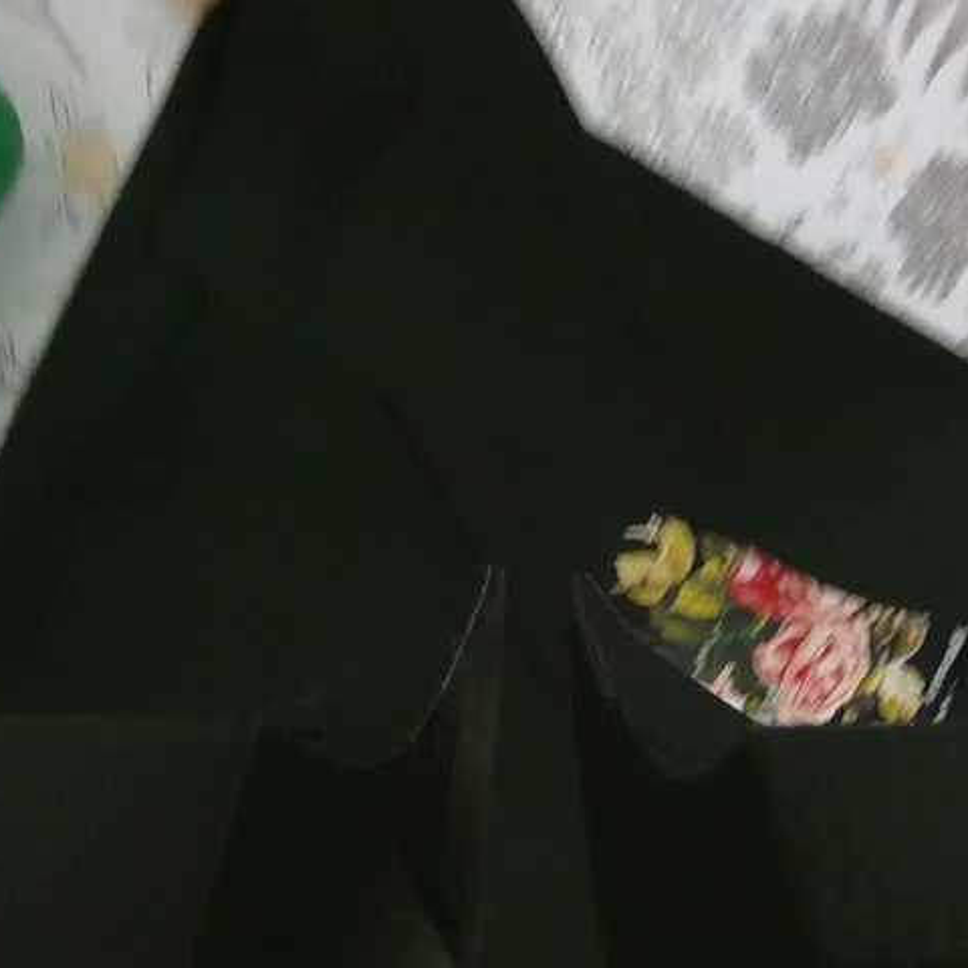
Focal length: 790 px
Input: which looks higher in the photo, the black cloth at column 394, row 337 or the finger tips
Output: the black cloth at column 394, row 337
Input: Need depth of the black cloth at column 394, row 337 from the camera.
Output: about 253 mm
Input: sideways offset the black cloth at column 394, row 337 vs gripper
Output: left by 45 mm
